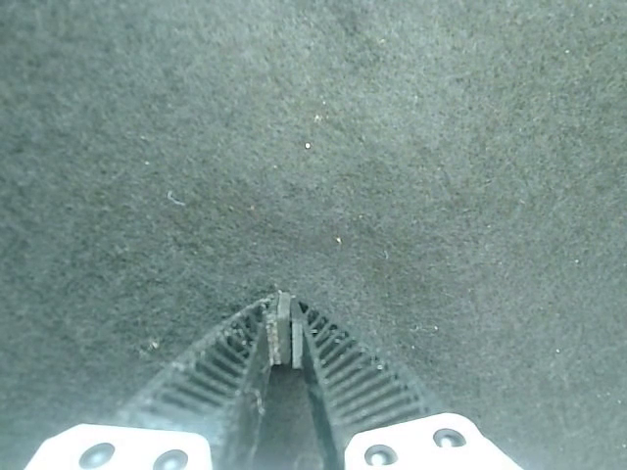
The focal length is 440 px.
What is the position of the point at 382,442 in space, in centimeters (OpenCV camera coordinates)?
(1.1, 3.6, 7.7)

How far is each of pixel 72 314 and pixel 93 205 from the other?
33 mm

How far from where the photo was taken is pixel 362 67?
0.14m

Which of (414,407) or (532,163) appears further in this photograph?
(532,163)

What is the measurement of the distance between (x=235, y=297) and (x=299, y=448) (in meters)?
0.06

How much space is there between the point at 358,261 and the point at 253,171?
0.05 metres

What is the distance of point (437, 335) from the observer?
6.03 inches

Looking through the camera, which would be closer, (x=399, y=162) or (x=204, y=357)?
(x=204, y=357)

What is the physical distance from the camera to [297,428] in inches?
5.72

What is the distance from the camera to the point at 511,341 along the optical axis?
15.8 centimetres

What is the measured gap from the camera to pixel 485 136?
155mm

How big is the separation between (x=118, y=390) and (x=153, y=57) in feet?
0.32

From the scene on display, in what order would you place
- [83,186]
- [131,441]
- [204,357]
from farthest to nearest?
[83,186] → [204,357] → [131,441]

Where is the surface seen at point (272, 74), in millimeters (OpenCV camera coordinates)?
(-16, -51, 139)

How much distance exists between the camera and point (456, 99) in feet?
0.50

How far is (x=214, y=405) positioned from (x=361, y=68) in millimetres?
111

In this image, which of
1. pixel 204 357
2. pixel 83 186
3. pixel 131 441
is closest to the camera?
pixel 131 441

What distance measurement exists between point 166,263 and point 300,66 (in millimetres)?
75

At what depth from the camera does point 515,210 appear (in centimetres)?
15.9

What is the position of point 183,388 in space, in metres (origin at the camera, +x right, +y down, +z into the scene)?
(-0.029, 0.032, 0.093)

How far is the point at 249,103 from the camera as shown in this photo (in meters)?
0.14

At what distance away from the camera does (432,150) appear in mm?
152

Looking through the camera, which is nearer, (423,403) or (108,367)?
(423,403)
